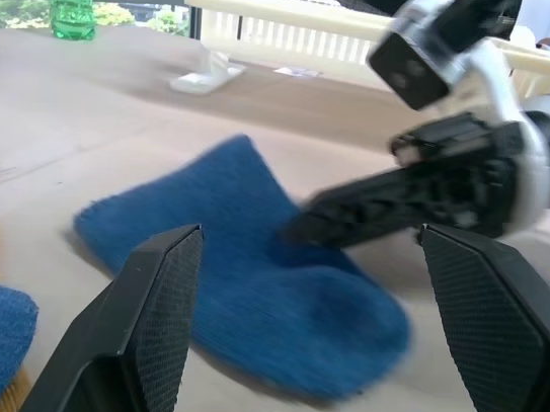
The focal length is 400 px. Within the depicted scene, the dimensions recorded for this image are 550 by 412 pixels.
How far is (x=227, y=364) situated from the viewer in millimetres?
135

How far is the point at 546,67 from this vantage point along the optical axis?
1.054 ft

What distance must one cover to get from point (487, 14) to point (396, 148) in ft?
0.208

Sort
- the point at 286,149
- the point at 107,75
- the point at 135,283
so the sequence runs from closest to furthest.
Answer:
the point at 135,283, the point at 286,149, the point at 107,75

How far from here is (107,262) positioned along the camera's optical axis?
0.165 metres

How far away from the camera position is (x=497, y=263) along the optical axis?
0.073 m

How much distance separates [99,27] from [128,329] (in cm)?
71.1

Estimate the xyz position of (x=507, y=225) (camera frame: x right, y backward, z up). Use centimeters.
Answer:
(10.5, -17.6, -0.9)

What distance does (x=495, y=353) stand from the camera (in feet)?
0.227

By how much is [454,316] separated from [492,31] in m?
0.123

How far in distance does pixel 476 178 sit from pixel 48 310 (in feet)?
0.575

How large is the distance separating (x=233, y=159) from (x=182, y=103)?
19.6cm

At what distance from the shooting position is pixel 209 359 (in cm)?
13.6

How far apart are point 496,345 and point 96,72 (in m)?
0.449

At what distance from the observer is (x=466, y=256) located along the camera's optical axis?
8.1 cm

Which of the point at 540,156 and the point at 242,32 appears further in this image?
the point at 242,32

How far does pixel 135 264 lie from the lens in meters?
0.075

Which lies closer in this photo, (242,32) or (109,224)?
(109,224)

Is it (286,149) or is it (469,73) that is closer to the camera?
(469,73)

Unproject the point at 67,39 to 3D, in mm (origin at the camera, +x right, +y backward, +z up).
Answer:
(-283, -536, 227)

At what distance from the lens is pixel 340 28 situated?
33.7 cm

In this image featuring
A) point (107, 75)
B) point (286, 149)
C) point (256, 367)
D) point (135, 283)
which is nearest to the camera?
point (135, 283)

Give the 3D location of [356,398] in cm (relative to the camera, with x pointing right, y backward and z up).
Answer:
(2.7, -13.2, -6.5)
